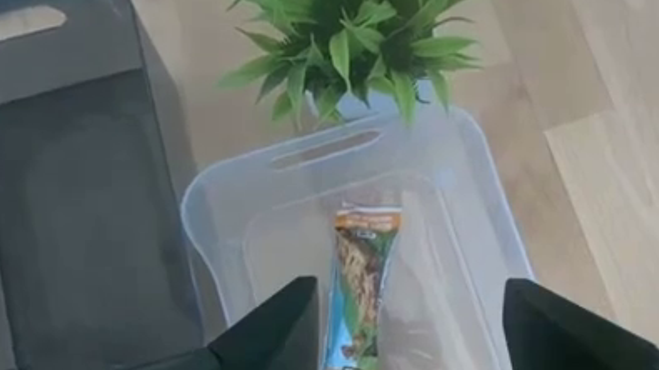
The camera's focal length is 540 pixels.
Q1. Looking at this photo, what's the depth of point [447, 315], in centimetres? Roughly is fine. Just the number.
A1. 29

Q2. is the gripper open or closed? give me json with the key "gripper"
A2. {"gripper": "open"}

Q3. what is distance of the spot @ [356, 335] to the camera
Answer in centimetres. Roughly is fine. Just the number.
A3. 27

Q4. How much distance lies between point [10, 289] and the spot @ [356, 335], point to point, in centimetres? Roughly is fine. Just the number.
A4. 19

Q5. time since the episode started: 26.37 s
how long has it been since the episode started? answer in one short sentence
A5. it's been 26.37 s since the episode started.

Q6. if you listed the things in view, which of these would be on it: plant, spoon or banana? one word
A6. plant

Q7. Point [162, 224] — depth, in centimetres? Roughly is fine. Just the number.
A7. 31

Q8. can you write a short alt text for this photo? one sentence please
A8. a wrapped snack bar lies in a clear plastic tray between black gripper fingers, with a leafy green plant behind it.

